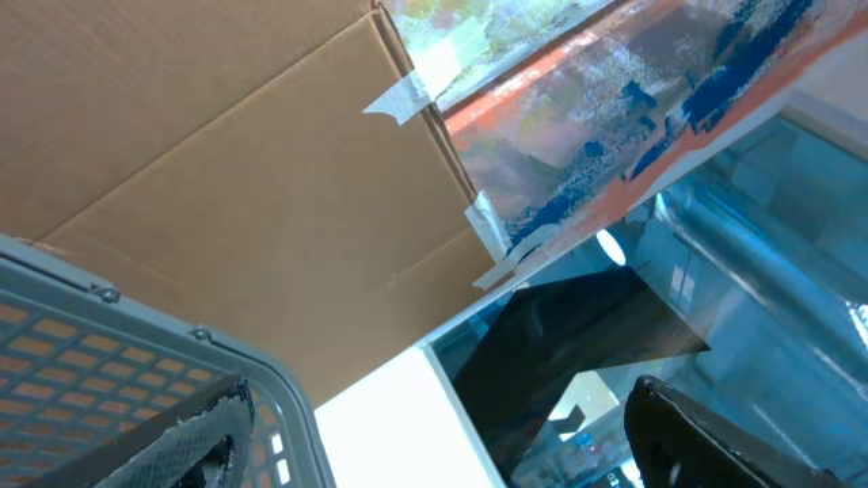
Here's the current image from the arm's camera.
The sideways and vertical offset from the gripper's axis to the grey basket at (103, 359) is 29.5 cm left and 18.9 cm down.
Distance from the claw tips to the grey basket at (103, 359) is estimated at 41.9 cm.
